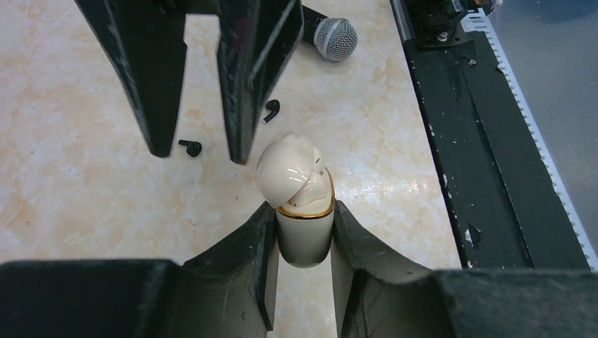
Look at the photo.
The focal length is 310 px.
sensor-to-surface at (505, 282) distance (millimetres): 32
the surface at (281, 320) distance to camera (millimetres): 277
farther object (the surface at (458, 115) | the surface at (33, 36)): surface at (33, 36)
distance between the surface at (503, 201) and the surface at (458, 115) (millimetres): 112
the surface at (468, 125) distance from viewpoint (millimetres): 361
direct distance the surface at (281, 320)–the surface at (33, 36) (millimetres): 504
